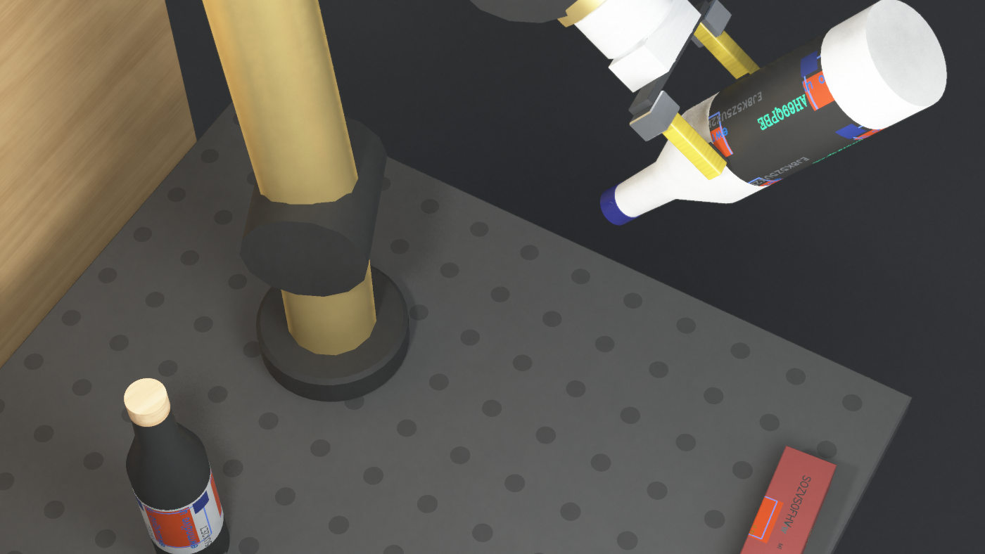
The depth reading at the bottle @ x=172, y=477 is 1.3 m.
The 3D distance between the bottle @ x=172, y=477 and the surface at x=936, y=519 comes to 1.3 m.
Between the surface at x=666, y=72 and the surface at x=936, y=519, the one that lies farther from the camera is the surface at x=936, y=519.
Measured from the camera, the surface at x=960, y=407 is 2.4 m away.
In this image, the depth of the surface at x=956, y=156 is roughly 2.7 m.
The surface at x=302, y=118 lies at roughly 1.3 m from the camera.
